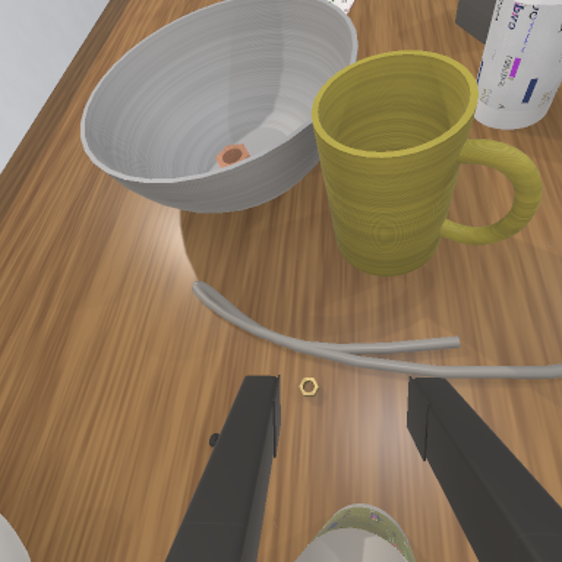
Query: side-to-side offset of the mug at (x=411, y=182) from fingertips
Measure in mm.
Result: right: 30
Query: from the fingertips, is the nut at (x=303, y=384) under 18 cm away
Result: yes
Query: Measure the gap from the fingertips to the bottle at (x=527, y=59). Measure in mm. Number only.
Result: 231
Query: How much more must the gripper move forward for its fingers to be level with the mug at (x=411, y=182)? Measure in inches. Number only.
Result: 1.4
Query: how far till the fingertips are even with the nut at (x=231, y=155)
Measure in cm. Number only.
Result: 18.1
